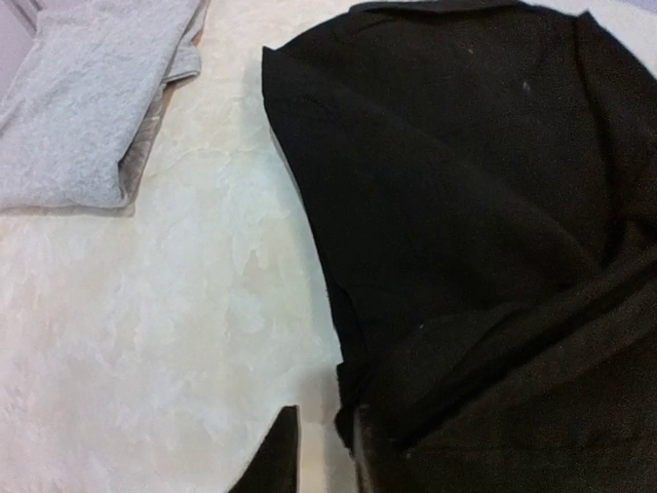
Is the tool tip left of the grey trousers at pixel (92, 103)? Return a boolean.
False

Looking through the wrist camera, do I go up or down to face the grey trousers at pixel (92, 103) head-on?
up

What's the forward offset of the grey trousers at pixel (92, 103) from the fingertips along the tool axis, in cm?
15.9

